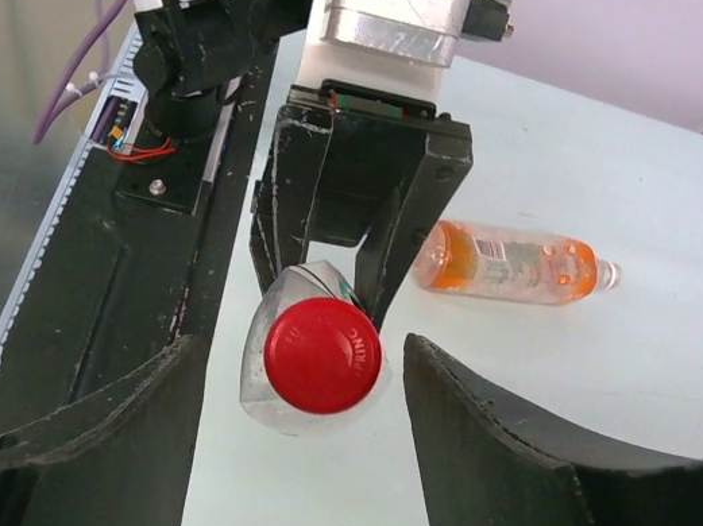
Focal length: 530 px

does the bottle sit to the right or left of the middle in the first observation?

Right.

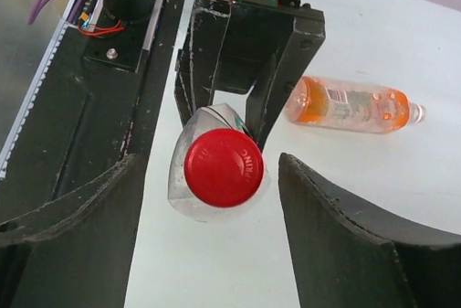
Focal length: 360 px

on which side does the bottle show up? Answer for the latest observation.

Right.

